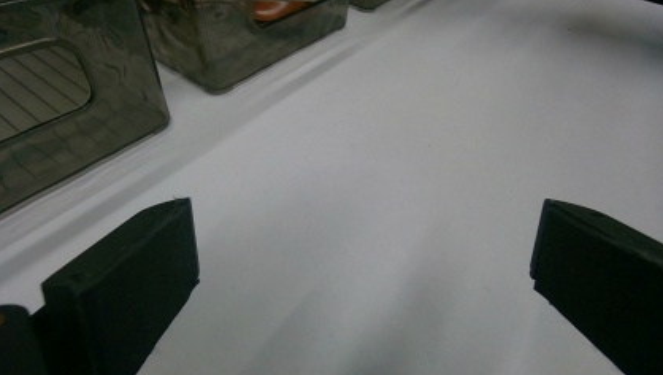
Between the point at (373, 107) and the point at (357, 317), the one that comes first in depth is the point at (357, 317).
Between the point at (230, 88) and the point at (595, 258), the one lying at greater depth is the point at (230, 88).
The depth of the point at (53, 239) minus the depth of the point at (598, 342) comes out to 3.0 in.
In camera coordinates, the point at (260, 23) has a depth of 8.6 in.
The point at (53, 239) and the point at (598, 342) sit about 7.6 in from each other.
